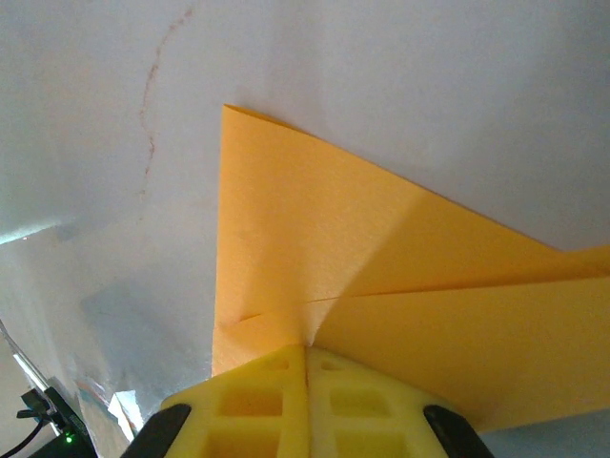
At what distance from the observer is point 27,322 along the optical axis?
0.391 metres

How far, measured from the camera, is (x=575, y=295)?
5.0 cm

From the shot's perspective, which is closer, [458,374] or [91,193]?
[458,374]

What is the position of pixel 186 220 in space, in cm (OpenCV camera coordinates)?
(-3.3, -0.2, 10.5)

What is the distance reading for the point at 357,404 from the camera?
0.072 m

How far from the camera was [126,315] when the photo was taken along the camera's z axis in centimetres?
17.2

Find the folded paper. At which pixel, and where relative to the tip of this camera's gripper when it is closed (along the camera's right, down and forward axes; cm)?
(381, 277), offset (1.3, -2.5, -2.5)

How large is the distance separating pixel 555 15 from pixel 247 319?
3.40 inches

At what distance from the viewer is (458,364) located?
0.066 metres

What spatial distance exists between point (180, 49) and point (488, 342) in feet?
0.269

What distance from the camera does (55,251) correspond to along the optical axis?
0.206 metres

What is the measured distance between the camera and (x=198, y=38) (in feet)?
0.244

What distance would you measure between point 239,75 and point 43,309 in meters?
0.319

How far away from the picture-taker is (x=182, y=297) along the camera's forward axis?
127 mm

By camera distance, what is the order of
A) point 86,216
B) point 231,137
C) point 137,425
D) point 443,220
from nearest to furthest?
1. point 443,220
2. point 231,137
3. point 86,216
4. point 137,425

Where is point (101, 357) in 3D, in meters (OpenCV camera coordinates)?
(-0.129, 0.082, 0.237)

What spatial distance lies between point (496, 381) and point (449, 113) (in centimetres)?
4.5
